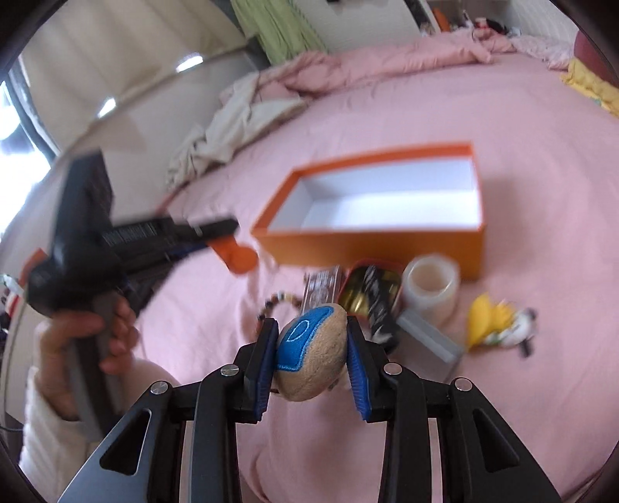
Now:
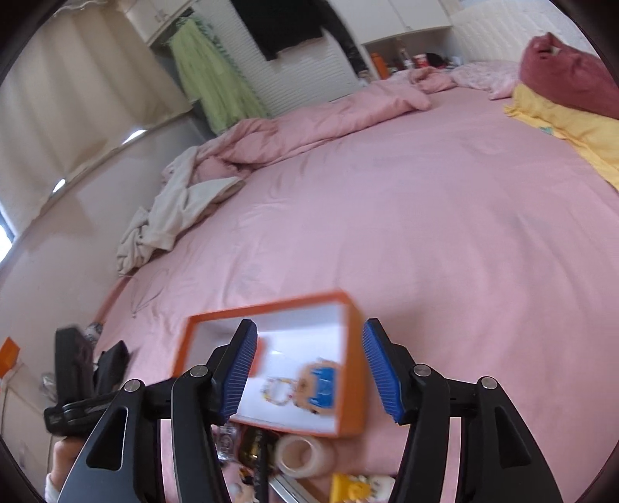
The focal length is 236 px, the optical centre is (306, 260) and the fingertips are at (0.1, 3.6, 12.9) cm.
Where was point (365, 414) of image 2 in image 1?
[480, 265]
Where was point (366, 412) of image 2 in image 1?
[480, 262]
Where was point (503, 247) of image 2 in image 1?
[567, 155]
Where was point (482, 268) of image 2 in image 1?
[553, 162]
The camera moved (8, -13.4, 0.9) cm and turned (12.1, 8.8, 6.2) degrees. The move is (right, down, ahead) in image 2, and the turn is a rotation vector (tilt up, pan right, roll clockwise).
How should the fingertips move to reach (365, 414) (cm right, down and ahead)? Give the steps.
Match in image 1: (480, 265)
Lens distortion: too large to triangulate
Depth: about 18.7 cm
Right of the camera: about 5.7 cm
Down from the camera: about 15.0 cm
From the fingertips = (right, down, depth) - fingertips = (5.7, 15.0, 18.7) - (0.1, 3.6, 12.9) = (5.6, 11.4, 5.8) cm
Would the fingertips close on that exact spot? no
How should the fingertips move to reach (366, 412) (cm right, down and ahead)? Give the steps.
Match in image 1: (480, 262)
Lens distortion: too large to triangulate
Depth: about 18.9 cm
Right of the camera: about 5.8 cm
Down from the camera: about 14.8 cm
From the fingertips = (right, down, depth) - fingertips = (5.8, 14.8, 18.9) - (0.1, 3.6, 12.9) = (5.7, 11.2, 6.0) cm
Would the fingertips close on that exact spot? no
